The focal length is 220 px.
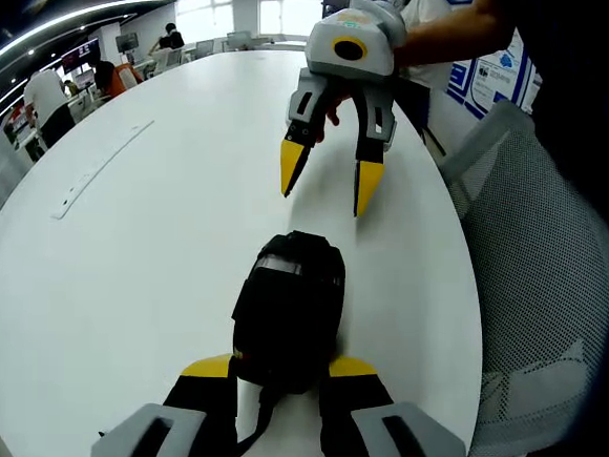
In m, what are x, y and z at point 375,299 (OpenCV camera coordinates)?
(0.061, 0.060, 0.176)

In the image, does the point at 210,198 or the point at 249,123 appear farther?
the point at 249,123

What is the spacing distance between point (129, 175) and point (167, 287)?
0.740ft

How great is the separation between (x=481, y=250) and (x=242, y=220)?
36.6cm

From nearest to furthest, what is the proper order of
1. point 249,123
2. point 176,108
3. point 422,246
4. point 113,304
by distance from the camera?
point 113,304, point 422,246, point 249,123, point 176,108

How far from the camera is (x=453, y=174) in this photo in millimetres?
331

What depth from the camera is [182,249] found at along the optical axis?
0.19 metres

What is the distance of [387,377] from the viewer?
13.6cm

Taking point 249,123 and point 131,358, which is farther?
point 249,123

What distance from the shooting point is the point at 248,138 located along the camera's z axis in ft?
1.05

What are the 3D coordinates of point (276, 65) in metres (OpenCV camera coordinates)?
(-0.102, -0.683, 0.746)

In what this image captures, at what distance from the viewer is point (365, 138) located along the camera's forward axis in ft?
0.60

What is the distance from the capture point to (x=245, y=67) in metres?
0.73

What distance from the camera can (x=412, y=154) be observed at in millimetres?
331

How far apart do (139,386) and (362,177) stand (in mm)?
261

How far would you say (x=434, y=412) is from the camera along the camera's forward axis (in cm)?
11.3

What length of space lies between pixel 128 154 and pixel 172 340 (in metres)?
0.36
